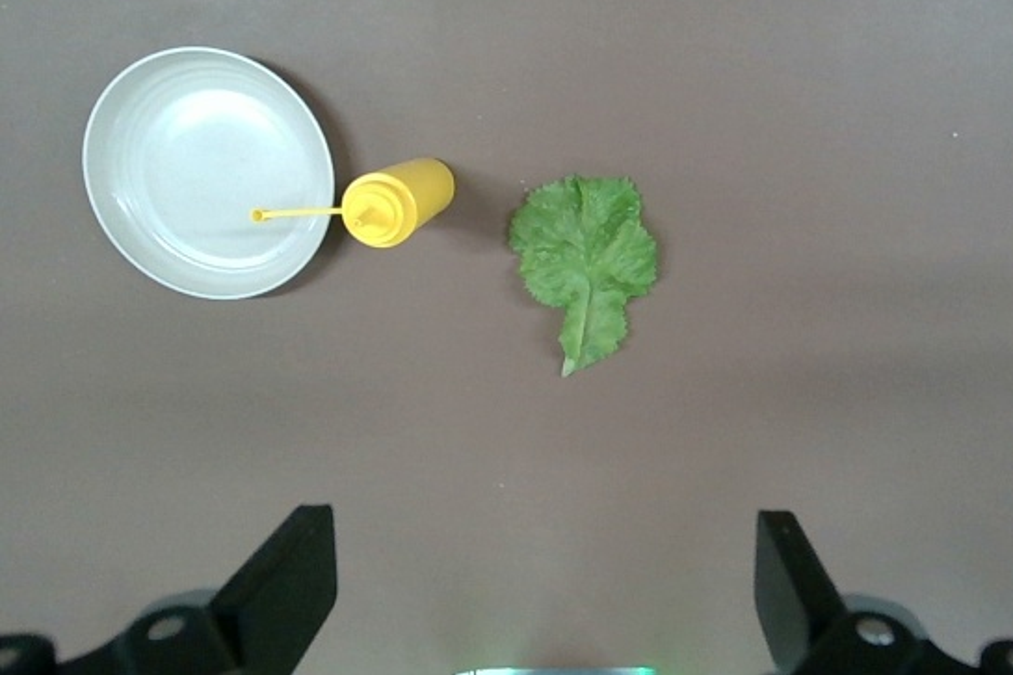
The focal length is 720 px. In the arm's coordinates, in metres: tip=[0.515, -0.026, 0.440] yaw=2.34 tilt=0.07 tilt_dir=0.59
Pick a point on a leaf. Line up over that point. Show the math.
Leaf: pixel (584, 248)
Spot straight below the gripper: (587, 240)
Gap right in the picture ~ -0.002 m
Gap up in the picture ~ -0.006 m
Picture right, in the arm's axes = (cos(yaw), sin(yaw)) = (cos(2.34), sin(2.34)) = (-0.696, 0.718)
Picture up, in the arm's axes = (-sin(yaw), cos(yaw)) = (-0.718, -0.696)
Move = gap right * picture right + gap up * picture up = -0.002 * (-0.696, 0.718) + (-0.006) * (-0.718, -0.696) = (0.006, 0.003) m
Goal = tip + move = (0.515, -0.026) + (0.006, 0.003) = (0.521, -0.023) m
Distance to move = sqrt(0.006**2 + 0.003**2) = 0.007 m
Lined up to begin with (within 0.02 m)? 0.007 < 0.02, so yes
